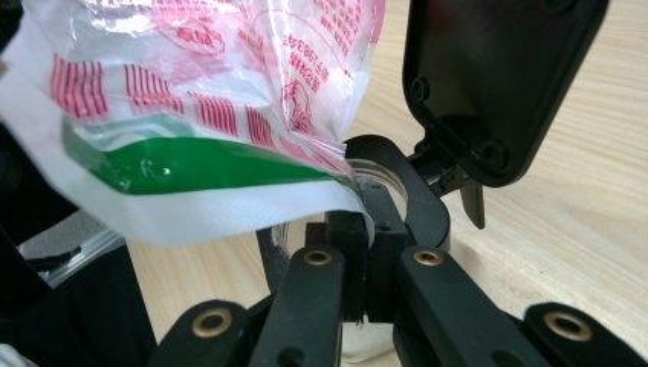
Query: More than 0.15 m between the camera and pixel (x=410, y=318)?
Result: Nope
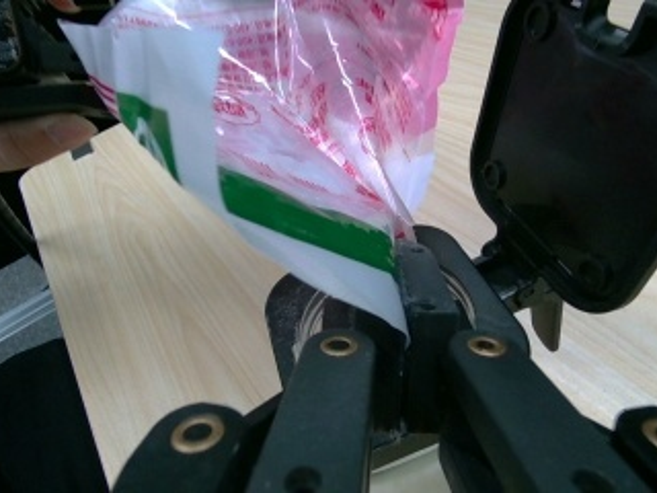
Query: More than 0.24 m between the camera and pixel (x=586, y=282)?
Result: Nope
